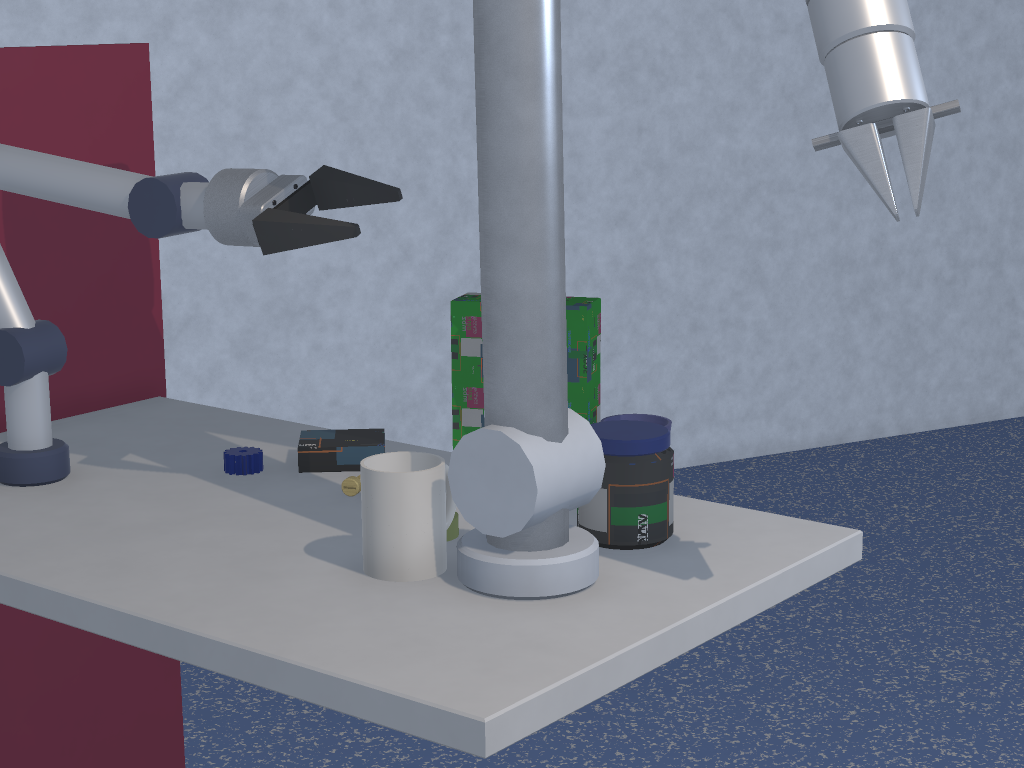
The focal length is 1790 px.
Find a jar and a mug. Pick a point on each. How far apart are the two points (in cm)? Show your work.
Jar: at (632, 487), depth ≈ 158.9 cm
Mug: at (405, 515), depth ≈ 151.2 cm
Gap in the image plane ≈ 19.8 cm
Depth gap = 158.9 − 151.2 = 7.7 cm
Straight-line distance = √(gap in the image plane² + depth gap²) = √(19.8² + 7.7²) = 21.2 cm
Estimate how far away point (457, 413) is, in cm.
176.0
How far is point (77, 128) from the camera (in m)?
2.097
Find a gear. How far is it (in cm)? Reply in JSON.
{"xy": [243, 461], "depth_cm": 186.6}
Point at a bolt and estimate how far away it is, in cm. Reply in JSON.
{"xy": [351, 485], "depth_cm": 178.3}
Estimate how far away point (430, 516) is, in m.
1.522
